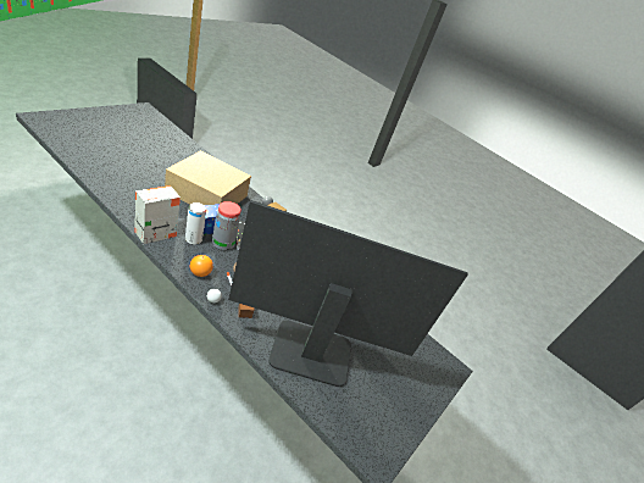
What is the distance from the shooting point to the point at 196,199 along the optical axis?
1.520 metres

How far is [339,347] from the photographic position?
1223mm

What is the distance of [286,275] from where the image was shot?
3.369 feet

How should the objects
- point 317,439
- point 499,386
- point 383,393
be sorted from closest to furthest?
point 383,393, point 317,439, point 499,386

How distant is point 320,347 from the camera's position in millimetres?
1124

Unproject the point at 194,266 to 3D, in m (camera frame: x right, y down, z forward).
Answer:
(-0.372, 0.074, 1.260)

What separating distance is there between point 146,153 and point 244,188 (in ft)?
1.420

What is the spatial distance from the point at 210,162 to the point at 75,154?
0.471 m

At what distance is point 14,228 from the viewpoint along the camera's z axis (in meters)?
2.193

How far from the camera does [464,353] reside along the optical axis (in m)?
2.389

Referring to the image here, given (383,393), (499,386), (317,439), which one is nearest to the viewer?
(383,393)

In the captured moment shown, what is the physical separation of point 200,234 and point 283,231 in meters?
0.523

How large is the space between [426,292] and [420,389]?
1.216ft

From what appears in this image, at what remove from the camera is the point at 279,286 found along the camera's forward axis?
1.051 meters

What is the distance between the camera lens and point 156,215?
1.294 metres

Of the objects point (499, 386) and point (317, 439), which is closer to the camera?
point (317, 439)

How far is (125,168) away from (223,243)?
20.83 inches

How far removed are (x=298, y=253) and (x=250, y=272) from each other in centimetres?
14.1

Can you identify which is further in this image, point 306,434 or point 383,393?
point 306,434

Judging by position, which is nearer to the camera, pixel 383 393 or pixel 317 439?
pixel 383 393

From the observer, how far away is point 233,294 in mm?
1094

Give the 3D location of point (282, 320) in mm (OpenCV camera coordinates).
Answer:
(-117, 234, 1254)

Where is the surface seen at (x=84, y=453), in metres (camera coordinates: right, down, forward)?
(-0.827, 0.741, 1.513)
